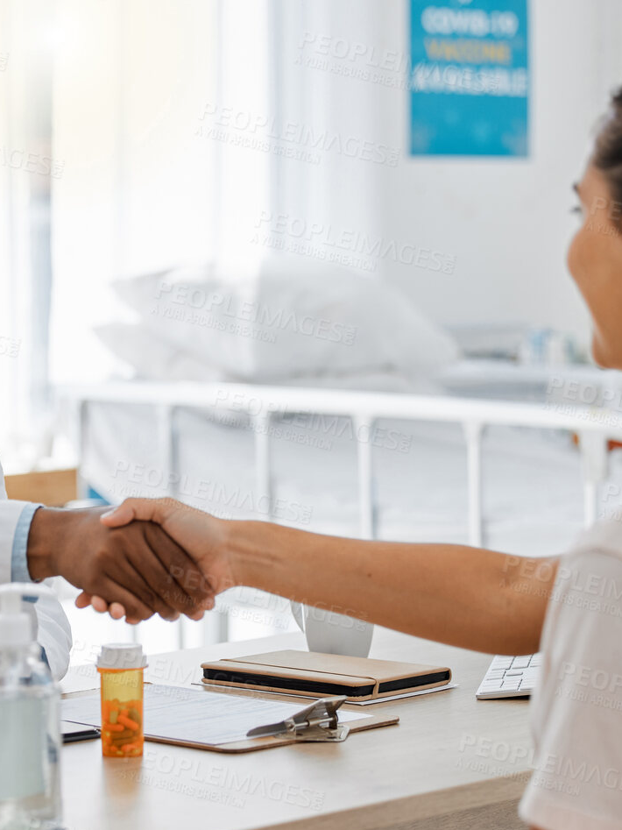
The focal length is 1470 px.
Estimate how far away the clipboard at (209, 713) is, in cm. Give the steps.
Edge pixels: (62, 701), (397, 720)
Actual size ~ 33.6 cm
Apparent size = sqrt((397 - 62)**2 + (720 - 701)**2) = 336 px
Distance = focal length * actual size / apparent size = 1470 * 33.6 / 336 = 147.0 cm
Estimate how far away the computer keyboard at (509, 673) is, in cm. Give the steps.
Edge pixels: (477, 698), (541, 655)
Actual size ~ 8.9 cm
Apparent size = sqrt((541 - 477)**2 + (698 - 655)**2) = 77 px
Distance = focal length * actual size / apparent size = 1470 * 8.9 / 77 = 169.9 cm
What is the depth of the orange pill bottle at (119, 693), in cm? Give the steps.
Edge pixels: (122, 644), (122, 757)
Actual size ~ 10.5 cm
Apparent size = 757 - 644 = 113 px
Distance = focal length * actual size / apparent size = 1470 * 10.5 / 113 = 136.6 cm
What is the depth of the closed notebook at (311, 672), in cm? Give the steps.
Edge pixels: (203, 663), (443, 688)
Actual size ~ 27.3 cm
Apparent size = sqrt((443 - 203)**2 + (688 - 663)**2) = 241 px
Distance = focal length * actual size / apparent size = 1470 * 27.3 / 241 = 166.5 cm
